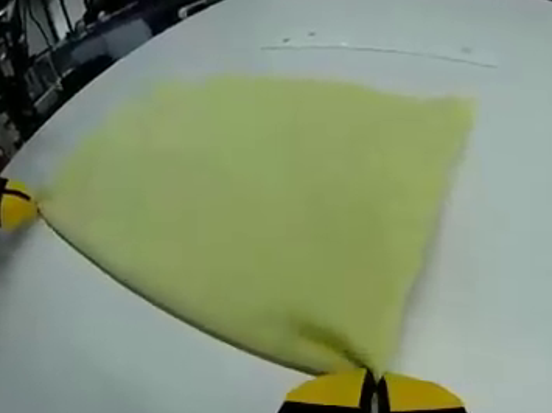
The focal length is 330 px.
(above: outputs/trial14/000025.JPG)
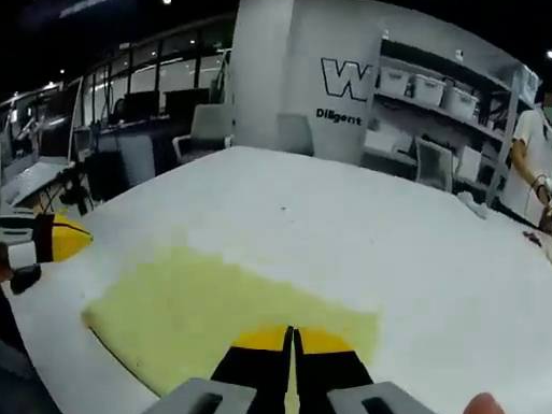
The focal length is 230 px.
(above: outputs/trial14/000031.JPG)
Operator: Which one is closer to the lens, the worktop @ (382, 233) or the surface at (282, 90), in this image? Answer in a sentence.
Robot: It's the worktop @ (382, 233).
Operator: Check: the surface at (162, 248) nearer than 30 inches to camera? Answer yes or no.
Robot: yes
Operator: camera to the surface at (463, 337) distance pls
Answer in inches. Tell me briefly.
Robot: Maybe 8.3 inches.
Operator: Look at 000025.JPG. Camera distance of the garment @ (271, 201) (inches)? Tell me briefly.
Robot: About 7.3 inches from the camera.
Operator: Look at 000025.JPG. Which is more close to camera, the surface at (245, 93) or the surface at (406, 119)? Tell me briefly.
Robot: The surface at (406, 119), it seems.
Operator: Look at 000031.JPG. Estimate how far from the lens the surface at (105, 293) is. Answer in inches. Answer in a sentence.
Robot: The depth is 10.1 inches.
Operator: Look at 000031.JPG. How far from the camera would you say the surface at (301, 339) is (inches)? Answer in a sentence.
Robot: I'd estimate 3.5 inches.
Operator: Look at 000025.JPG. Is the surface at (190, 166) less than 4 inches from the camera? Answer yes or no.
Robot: no
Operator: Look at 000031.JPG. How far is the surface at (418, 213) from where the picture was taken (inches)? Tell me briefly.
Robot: Roughly 23.7 inches.
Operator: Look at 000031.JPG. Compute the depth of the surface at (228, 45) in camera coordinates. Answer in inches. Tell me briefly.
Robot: About 109.6 inches.
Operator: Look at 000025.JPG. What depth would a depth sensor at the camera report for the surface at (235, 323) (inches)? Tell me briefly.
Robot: 5.6 inches, roughly.
